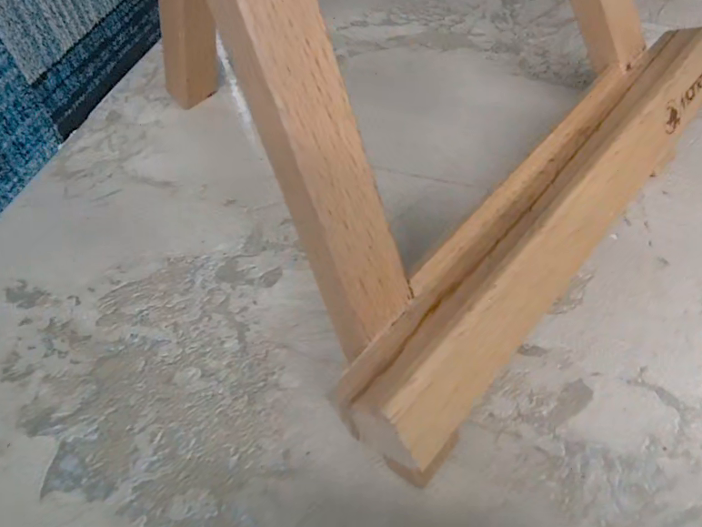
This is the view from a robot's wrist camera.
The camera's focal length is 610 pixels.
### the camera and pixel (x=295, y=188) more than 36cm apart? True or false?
false

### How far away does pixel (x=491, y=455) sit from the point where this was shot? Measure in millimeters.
approximately 177mm

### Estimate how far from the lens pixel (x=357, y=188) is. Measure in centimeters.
approximately 14.6cm

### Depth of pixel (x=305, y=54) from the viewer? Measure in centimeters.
approximately 13.4cm

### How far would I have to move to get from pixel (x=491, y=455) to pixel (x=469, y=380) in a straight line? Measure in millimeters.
approximately 50mm

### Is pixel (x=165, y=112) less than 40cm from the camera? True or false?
true

